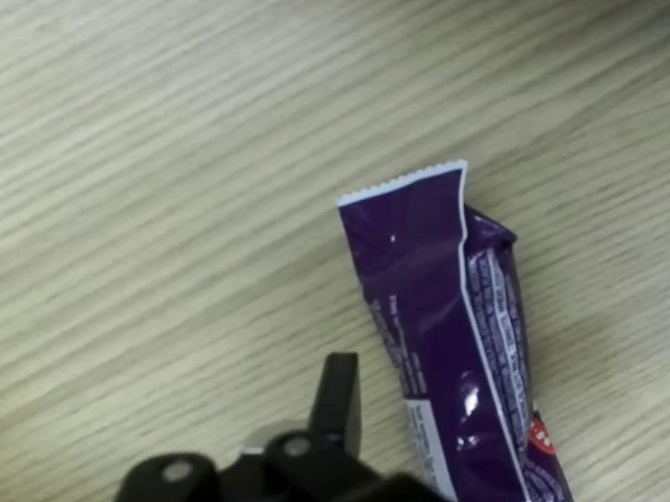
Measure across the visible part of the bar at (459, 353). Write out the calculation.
True span ≈ 3.4 cm
Edges: (397, 372), (525, 335)
Span in the image = √((525 - 397)² + (372 - 335)²) = 133 px
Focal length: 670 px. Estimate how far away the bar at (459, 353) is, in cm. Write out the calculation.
Depth = focal length × true span / span in the image = 670 × 3.4 / 133 = 17.1 cm
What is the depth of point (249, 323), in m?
0.191
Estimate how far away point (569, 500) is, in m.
0.180
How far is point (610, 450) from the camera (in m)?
0.201
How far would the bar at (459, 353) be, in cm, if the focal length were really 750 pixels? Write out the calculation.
Depth = focal length × true span / span in the image = 750 × 3.4 / 133 = 19.2 cm
